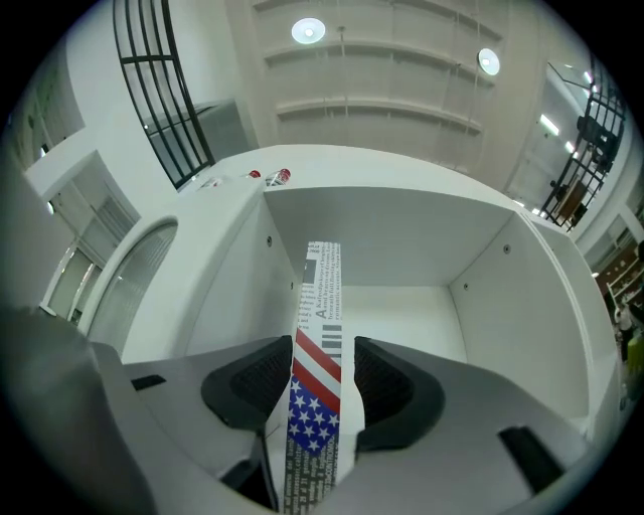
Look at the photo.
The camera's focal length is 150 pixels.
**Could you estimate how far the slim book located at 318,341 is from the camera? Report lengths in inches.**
4.6 inches

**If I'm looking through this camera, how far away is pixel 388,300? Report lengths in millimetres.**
328 millimetres

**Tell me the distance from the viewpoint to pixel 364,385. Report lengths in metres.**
0.087 metres

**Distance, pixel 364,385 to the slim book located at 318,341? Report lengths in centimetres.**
4.9 centimetres

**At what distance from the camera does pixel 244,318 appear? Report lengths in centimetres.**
14.2 centimetres

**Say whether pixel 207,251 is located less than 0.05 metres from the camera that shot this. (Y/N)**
N

